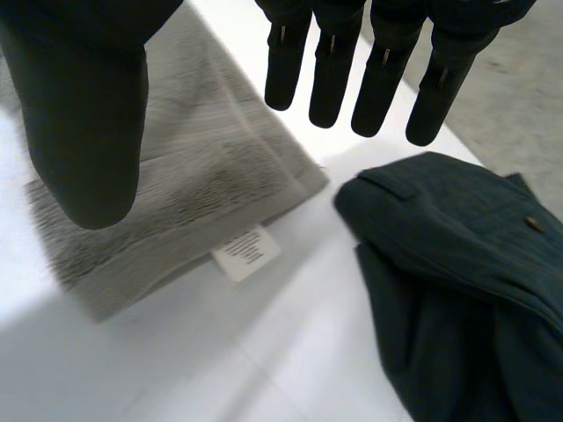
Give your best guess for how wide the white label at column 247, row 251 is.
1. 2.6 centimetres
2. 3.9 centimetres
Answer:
1.
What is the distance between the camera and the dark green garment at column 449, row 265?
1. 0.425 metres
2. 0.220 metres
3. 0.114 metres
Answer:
2.
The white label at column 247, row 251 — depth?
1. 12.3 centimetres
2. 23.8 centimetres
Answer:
2.
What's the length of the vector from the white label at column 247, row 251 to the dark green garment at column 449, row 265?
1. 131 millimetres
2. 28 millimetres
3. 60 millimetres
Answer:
1.
